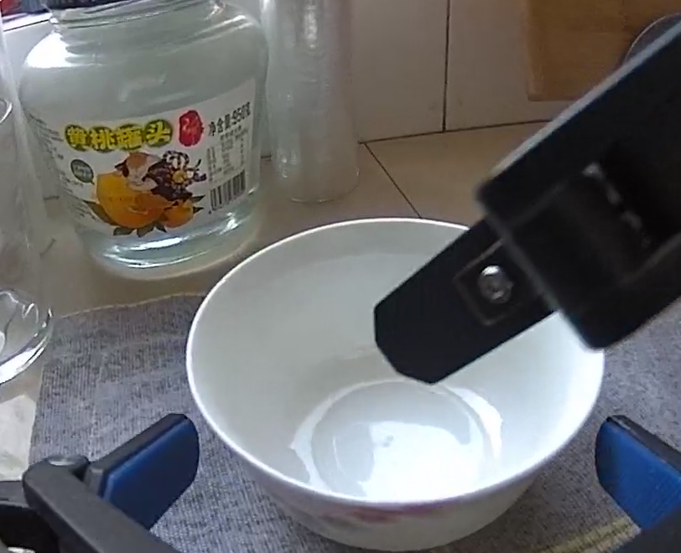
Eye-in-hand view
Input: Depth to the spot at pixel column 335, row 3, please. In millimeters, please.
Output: 283
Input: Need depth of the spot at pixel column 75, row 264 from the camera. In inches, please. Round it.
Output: 11
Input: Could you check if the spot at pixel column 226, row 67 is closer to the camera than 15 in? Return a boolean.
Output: True
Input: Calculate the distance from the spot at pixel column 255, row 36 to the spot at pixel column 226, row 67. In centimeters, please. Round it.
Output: 3
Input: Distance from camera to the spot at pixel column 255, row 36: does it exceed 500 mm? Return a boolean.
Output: False
